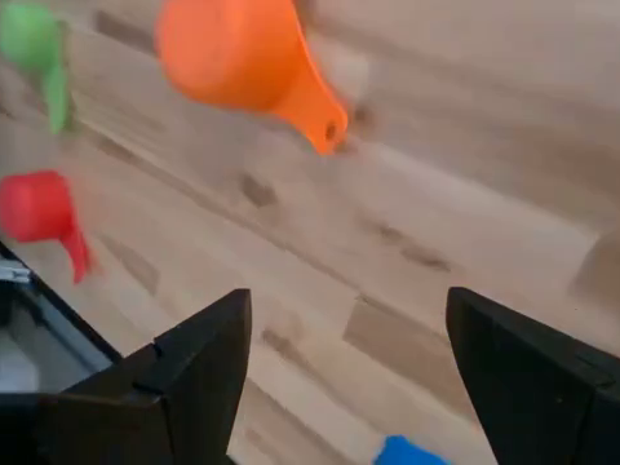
Query: Can you tell which is nearer the fingertips, the orange measuring cup at <233, 52> or the red cup at <35, 206>?
(A) the red cup
(B) the orange measuring cup
Result: B
